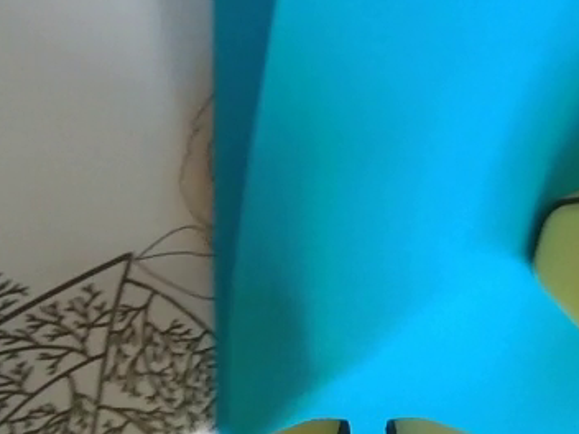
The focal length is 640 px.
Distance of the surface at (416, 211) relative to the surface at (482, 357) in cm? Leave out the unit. 3.7
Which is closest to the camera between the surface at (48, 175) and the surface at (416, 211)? surface at (48, 175)
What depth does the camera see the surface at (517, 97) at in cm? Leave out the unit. 11.0
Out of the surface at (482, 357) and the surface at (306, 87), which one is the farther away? surface at (482, 357)
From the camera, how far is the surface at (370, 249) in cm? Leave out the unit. 10.6
